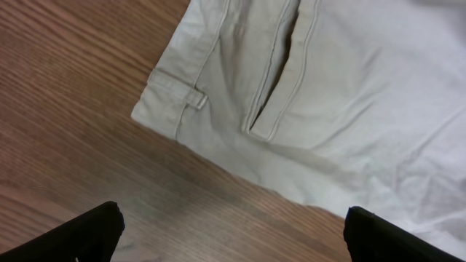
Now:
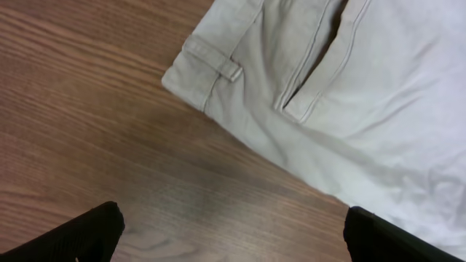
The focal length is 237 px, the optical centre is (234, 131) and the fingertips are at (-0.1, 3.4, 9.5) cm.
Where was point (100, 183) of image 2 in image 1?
[73, 176]
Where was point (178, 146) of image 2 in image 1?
[162, 151]
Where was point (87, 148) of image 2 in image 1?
[65, 137]
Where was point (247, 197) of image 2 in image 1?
[220, 212]
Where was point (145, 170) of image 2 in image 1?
[122, 169]
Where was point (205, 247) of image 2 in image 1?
[169, 256]
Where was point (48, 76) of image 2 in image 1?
[39, 56]
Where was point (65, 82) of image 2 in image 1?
[56, 65]
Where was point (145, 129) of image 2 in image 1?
[132, 128]
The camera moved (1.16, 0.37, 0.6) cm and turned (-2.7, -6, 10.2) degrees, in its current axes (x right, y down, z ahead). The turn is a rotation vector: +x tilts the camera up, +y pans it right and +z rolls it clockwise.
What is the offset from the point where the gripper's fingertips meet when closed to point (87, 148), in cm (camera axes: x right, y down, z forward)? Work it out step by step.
In image 1: (65, 137)
Lens distortion: small
Without the rotation = (65, 137) rotated by (2.7, 6, -10.2) degrees = (103, 152)
Disparity in x = 103 - 87 = 16 px
Pixels from centre = 103 - 234 = -131 px
Depth = (focal length * move right - pixels from centre * move ahead) / disparity = (237 * 1.16 - (-131) * 0.6) / 16 = (274.92 - (-78.6)) / 16 = 353.52 / 16 = 22.1 cm
Right of the camera ≈ -13.9 cm
Down from the camera ≈ 1.6 cm
From the fingertips = (right, down, depth) - fingertips = (-13.9, 1.6, 22.1) - (-0.1, 3.4, 9.5) = (-13.8, -1.8, 12.6) cm
Between the fingers? no
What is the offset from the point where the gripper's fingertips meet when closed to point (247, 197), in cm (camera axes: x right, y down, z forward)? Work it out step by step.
In image 1: (220, 212)
Lens distortion: small
Without the rotation = (220, 212) rotated by (2.7, 6, -10.2) degrees = (258, 199)
Disparity in x = 258 - 247 = 11 px
Pixels from centre = 258 - 234 = 24 px
Depth = (focal length * move right - pixels from centre * move ahead) / disparity = (237 * 1.16 - 24 * 0.6) / 11 = (274.92 - 14.4) / 11 = 260.52 / 11 = 23.7 cm
Right of the camera = (x - centre x) * depth / focal length = (247 - 234) * 23.7 / 237 = 1.3 cm
Down from the camera = (y - centre y) * depth / focal length = (197 - 131) * 23.7 / 237 = 6.6 cm
From the fingertips = (right, down, depth) - fingertips = (1.3, 6.6, 23.7) - (-0.1, 3.4, 9.5) = (1.4, 3.2, 14.2) cm
Between the fingers? no
